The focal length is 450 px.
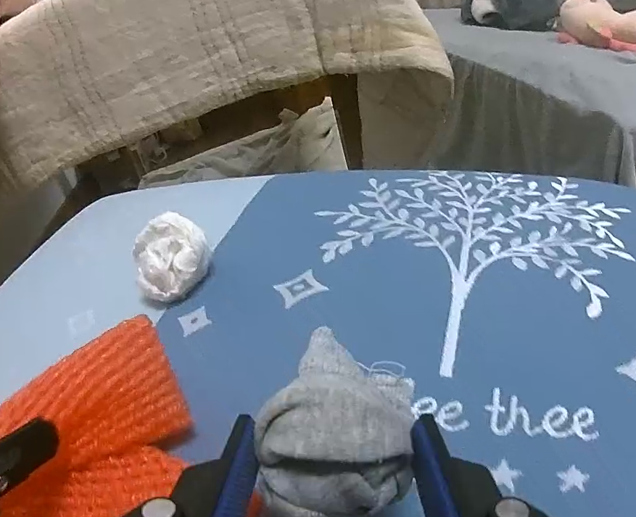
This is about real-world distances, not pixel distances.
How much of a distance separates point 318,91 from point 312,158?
77.6 centimetres

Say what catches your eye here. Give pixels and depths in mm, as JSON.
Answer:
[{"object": "grey bed", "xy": [625, 91], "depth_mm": 594}, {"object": "crumpled grey wad", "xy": [335, 453], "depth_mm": 105}, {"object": "blue tablecloth", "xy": [552, 366], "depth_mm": 169}]

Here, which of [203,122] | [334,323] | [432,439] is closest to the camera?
[432,439]

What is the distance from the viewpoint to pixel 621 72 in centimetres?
64.4

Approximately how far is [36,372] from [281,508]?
23.2 centimetres

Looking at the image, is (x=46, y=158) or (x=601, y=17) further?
(x=601, y=17)

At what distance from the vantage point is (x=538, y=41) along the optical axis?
3.113 feet

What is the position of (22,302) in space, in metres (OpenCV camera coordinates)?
(-0.272, 0.030, 0.343)

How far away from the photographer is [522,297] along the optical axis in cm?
20.8

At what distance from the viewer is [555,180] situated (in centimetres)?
29.4

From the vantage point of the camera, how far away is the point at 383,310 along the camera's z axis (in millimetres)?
224

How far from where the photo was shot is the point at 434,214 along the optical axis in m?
0.285

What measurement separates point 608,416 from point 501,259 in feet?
0.371

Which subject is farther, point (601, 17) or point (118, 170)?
point (118, 170)

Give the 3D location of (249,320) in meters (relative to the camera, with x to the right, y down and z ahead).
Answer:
(-0.038, 0.033, 0.242)

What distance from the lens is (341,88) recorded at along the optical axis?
0.670 m

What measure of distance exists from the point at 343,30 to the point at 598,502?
1.963 feet

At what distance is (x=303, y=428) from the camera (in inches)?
4.27
